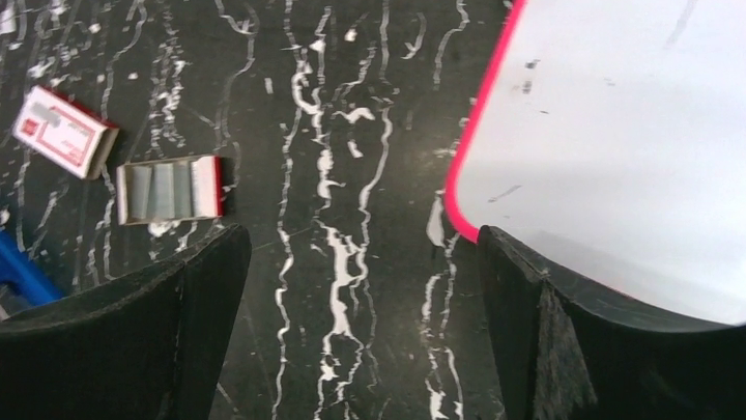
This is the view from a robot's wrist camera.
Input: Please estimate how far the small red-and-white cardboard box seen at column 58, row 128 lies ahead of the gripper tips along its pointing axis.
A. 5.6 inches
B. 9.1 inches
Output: A.
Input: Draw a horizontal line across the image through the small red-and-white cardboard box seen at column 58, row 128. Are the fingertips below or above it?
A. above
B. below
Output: B.
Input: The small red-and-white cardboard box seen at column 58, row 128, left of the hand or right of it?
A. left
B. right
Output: A.
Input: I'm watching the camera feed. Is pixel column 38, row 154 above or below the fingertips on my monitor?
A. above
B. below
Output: A.
